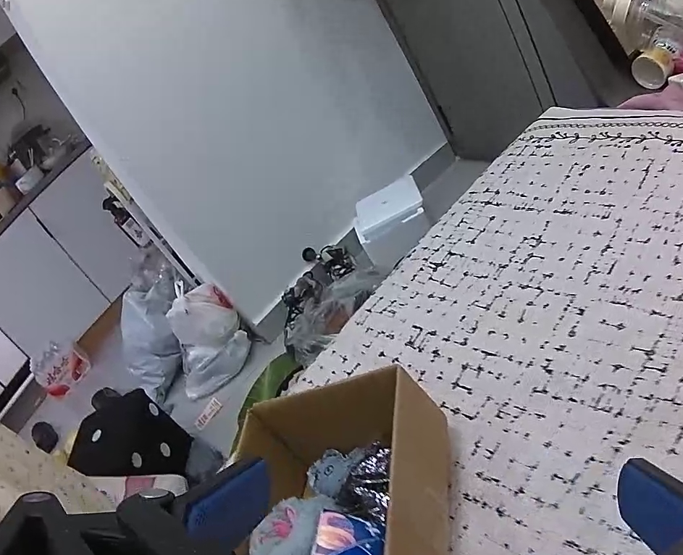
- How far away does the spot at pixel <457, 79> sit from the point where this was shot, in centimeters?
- Around 158.4 centimeters.
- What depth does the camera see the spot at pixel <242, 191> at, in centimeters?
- 149.4 centimeters from the camera.
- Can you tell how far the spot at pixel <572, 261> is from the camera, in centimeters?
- About 50.0 centimeters from the camera.
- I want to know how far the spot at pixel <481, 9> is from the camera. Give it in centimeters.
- Close to 131.0 centimeters.
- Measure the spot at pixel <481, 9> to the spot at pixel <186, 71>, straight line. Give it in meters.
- Around 0.803 meters, point to point.
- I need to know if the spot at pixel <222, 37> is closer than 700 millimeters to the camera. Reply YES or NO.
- NO
